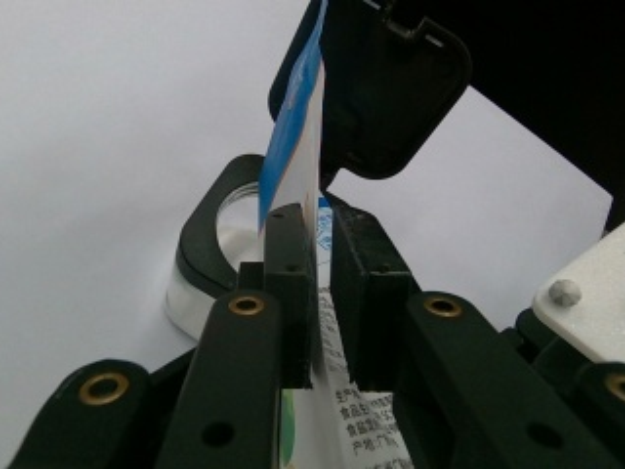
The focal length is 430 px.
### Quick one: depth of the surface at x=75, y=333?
approx. 209 mm

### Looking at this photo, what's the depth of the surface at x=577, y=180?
approx. 463 mm

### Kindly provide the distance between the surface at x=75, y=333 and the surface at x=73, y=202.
approx. 81 mm

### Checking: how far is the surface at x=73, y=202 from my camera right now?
approx. 243 mm

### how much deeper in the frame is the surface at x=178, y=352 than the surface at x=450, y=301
approx. 148 mm

